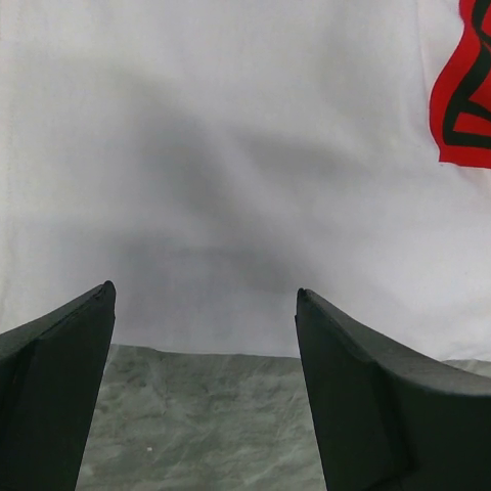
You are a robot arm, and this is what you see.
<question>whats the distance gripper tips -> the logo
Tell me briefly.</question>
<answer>Straight-line range from the fingertips to the logo: 17.1 cm.</answer>
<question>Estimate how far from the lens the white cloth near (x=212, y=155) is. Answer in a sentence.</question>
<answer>The camera sees the white cloth at a depth of 17.9 cm.</answer>
